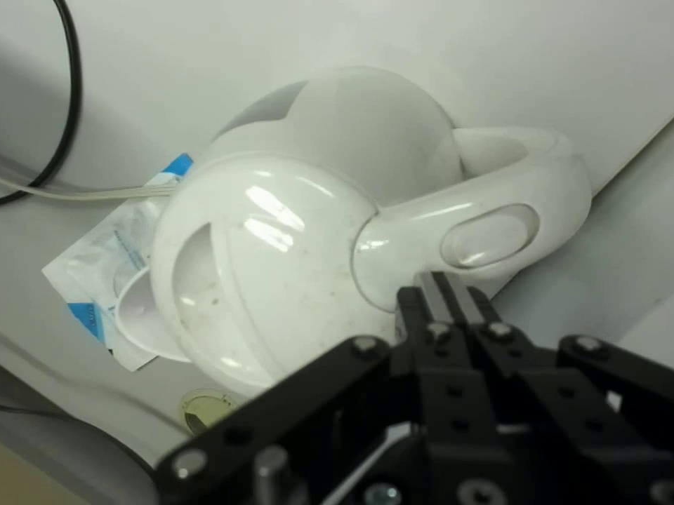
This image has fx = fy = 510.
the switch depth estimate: 7 in.
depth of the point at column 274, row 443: 4 in.
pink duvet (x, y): Pink duvet not found.
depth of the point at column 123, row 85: 17 in.
